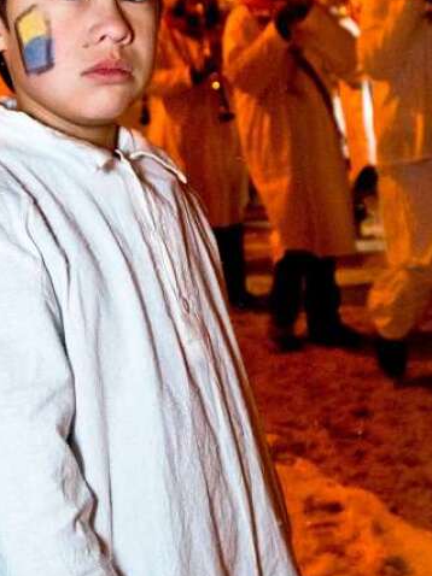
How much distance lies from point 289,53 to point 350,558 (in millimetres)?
3734

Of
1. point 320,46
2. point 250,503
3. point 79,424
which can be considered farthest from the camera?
point 320,46

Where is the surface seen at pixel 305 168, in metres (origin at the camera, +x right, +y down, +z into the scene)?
(0.56, -0.74, 6.42)

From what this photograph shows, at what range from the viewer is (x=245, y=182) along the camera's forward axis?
805 cm

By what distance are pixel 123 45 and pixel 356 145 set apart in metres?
10.3

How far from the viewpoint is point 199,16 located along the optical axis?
7640mm

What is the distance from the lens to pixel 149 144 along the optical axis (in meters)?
1.64

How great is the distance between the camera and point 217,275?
1676 millimetres

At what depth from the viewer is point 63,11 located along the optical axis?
1339mm

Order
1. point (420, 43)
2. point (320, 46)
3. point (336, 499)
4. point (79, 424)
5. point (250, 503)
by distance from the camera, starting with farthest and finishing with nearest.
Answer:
point (320, 46) > point (420, 43) > point (336, 499) > point (250, 503) > point (79, 424)

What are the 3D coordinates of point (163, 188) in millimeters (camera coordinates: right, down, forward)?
(-78, -147, 1540)

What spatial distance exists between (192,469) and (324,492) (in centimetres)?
297

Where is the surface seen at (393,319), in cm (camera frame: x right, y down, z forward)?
(94, 17, 539)

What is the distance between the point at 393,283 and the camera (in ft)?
17.5

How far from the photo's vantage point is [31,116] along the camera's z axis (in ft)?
4.58

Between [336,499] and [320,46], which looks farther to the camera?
[320,46]

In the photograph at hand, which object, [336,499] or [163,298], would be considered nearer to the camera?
[163,298]

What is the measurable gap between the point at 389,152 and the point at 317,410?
4.45 ft

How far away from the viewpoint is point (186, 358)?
1.38m

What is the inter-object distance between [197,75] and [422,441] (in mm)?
3967

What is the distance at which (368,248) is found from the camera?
9486 millimetres

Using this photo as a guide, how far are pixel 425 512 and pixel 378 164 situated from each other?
206 centimetres
